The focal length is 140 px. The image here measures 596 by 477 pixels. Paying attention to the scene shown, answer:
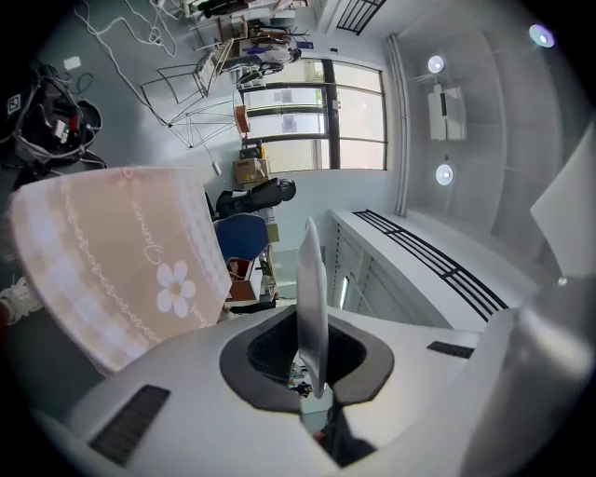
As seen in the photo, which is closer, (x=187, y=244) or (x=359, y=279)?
(x=187, y=244)

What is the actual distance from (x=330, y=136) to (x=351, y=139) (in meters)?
0.653

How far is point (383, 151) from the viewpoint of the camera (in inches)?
142.72

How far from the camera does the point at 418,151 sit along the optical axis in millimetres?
3079

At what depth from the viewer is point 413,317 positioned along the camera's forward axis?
57.93 inches

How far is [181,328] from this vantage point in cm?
29.6

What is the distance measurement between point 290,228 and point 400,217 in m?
3.488

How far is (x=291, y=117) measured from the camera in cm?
304.5

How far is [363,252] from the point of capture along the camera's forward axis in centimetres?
248.9

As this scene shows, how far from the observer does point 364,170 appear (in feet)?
11.946

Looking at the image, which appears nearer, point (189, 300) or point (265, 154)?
point (189, 300)

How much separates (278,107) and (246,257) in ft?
12.901

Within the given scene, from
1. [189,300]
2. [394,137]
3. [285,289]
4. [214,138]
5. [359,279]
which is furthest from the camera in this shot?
[285,289]

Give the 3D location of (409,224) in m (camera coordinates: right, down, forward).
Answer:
(2.976, -0.321, 3.223)

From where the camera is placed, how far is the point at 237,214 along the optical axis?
1.084 metres

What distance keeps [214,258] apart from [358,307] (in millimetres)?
3671

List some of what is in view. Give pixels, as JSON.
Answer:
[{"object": "plate", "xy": [312, 298]}, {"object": "table", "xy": [111, 261]}]

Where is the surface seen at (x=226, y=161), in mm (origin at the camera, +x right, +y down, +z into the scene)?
(-1315, -1369, 2207)
